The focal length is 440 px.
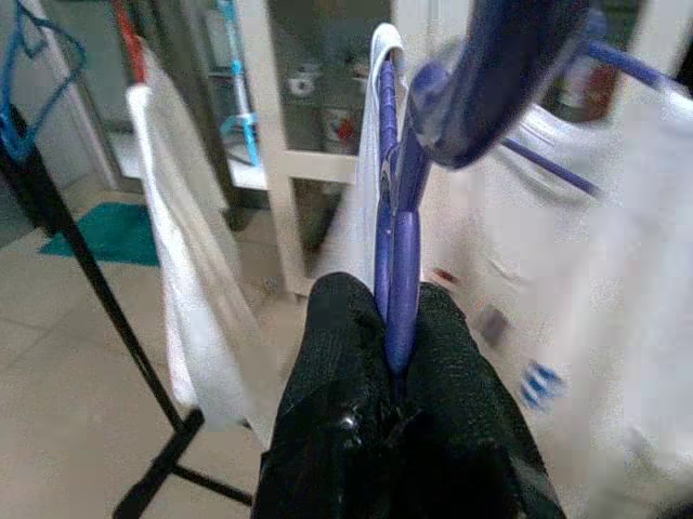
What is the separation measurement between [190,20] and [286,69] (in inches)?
20.03

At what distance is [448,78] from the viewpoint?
2.43 inches

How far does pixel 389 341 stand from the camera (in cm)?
7.1

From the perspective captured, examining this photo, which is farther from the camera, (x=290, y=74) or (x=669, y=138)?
(x=290, y=74)

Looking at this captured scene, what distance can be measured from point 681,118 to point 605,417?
21.2 centimetres

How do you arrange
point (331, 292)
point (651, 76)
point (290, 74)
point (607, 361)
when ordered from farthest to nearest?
1. point (290, 74)
2. point (607, 361)
3. point (651, 76)
4. point (331, 292)

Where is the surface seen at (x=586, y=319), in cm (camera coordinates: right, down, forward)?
(16.6, 4.4, 30.3)

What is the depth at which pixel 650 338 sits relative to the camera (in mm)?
271

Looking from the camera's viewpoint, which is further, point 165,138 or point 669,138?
point 165,138

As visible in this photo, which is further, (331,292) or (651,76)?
(651,76)

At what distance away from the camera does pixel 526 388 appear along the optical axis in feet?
1.18

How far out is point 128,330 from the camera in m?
0.70

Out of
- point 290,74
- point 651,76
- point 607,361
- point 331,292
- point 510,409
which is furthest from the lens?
point 290,74

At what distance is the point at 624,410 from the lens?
0.990 ft

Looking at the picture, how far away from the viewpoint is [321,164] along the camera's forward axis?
900 mm

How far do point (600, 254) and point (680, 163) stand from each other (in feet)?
0.24

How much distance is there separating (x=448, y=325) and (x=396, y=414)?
18mm

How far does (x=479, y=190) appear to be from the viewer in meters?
0.37

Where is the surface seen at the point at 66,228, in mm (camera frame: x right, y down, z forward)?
(-386, -38, 594)

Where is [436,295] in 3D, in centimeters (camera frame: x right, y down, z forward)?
(1.7, 0.7, 8.2)

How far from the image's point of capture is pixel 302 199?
3.275ft

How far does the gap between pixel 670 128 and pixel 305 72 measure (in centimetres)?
78.4
